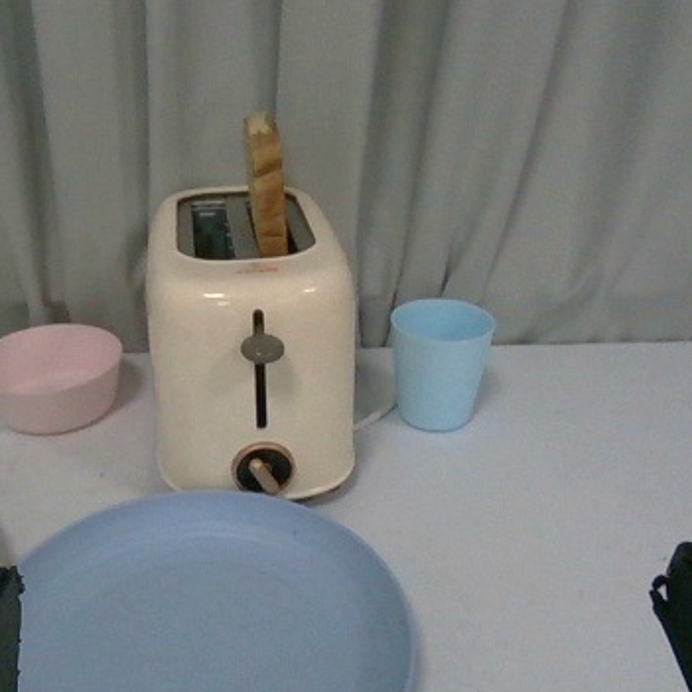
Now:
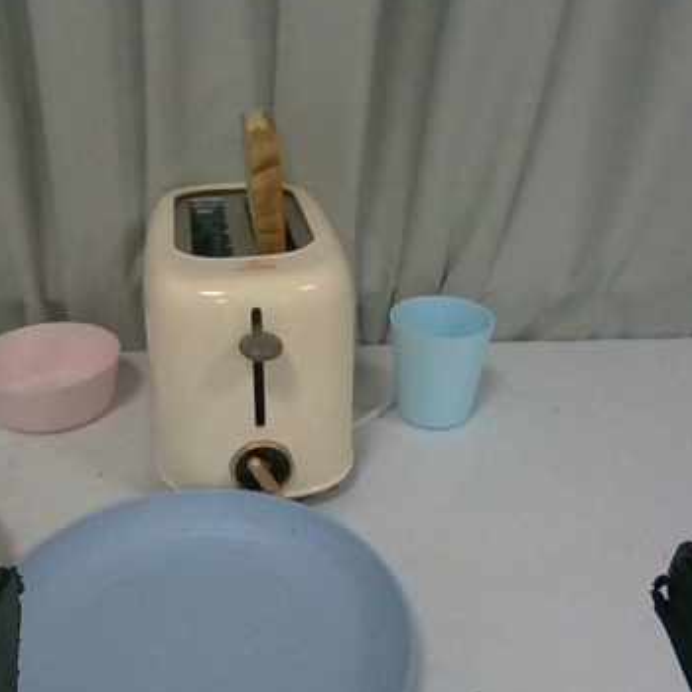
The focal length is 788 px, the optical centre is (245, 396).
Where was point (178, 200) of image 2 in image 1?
[180, 202]
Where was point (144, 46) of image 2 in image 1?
[147, 49]
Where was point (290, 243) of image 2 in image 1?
[292, 246]
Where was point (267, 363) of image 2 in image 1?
[268, 365]
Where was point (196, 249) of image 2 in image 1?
[198, 251]
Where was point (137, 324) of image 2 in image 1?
[139, 326]
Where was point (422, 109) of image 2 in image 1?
[424, 113]
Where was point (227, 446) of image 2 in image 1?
[229, 448]
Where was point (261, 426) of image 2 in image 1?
[262, 428]
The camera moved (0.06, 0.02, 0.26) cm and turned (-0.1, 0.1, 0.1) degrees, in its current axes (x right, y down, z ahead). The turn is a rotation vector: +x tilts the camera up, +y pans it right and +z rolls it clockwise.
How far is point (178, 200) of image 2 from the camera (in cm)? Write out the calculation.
Same point in image 1: (180, 202)
Lens distortion: small
Without the rotation = (180, 202) rotated by (0.1, -0.1, -0.1) degrees = (178, 201)
Shift in y = 201 - 200 = 1 px, too small to triangulate
Estimated depth: about 59.5 cm
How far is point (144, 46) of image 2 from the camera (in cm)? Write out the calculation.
Same point in image 1: (147, 49)
Lens distortion: small
Without the rotation = (147, 49) rotated by (0.1, -0.1, -0.1) degrees = (145, 47)
Shift in x = 145 - 144 = 1 px, too small to triangulate
Estimated depth: about 55.8 cm
